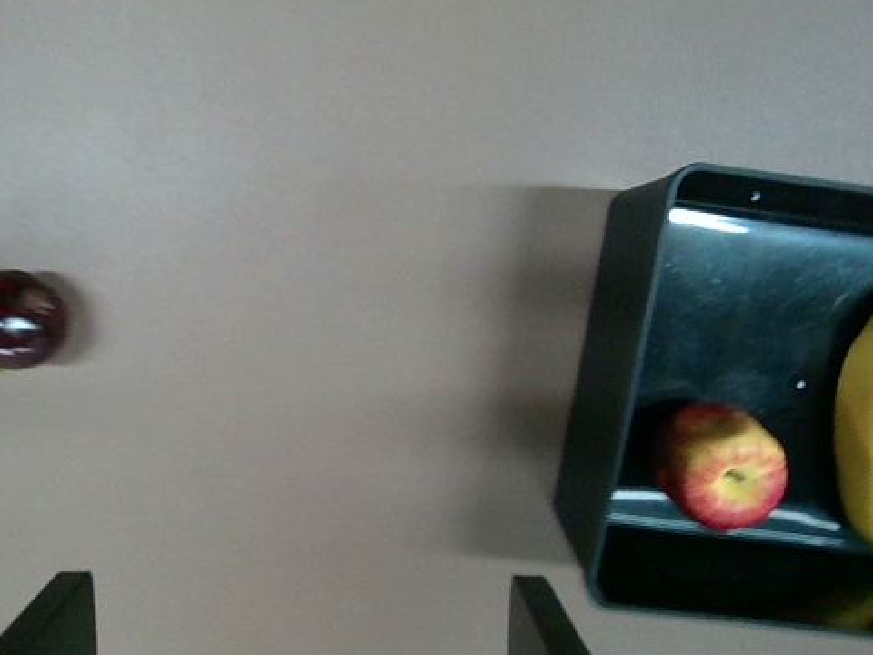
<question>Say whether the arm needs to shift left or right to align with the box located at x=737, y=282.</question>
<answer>right</answer>
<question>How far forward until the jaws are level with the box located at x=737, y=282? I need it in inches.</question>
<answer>~12 in</answer>
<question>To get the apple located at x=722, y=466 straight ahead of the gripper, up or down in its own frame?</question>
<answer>down</answer>
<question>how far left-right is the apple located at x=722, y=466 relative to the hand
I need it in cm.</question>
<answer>23 cm right</answer>
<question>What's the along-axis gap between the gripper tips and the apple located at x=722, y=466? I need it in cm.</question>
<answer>~24 cm</answer>
